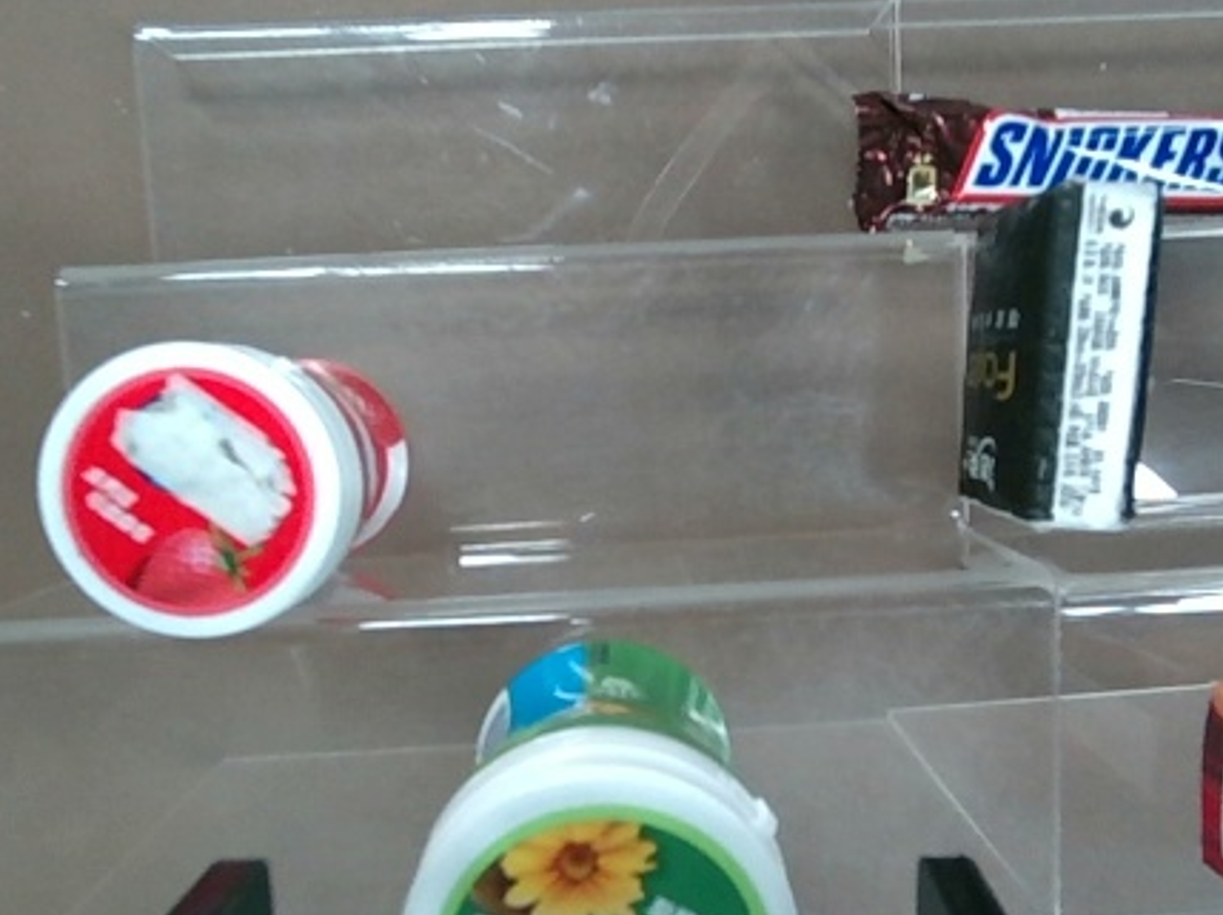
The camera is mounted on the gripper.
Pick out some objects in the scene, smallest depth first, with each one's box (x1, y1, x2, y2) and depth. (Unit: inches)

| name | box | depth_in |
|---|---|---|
| red white plastic jar | [37, 342, 408, 639] | 7.8 |
| black small box | [961, 182, 1163, 527] | 9.2 |

